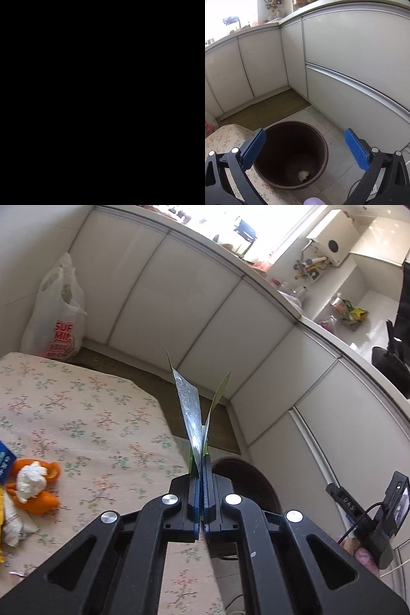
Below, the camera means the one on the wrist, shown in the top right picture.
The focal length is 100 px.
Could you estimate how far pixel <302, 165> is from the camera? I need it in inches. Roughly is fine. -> 18 in.
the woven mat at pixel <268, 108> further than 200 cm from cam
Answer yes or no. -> No.
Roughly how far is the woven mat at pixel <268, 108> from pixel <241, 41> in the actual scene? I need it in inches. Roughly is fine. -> Close to 27 in.
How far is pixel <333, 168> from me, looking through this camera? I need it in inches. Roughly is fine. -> I'd estimate 17 in.
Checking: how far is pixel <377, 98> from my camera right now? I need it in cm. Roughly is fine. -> 29 cm from the camera.
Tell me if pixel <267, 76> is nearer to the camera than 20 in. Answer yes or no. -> No.
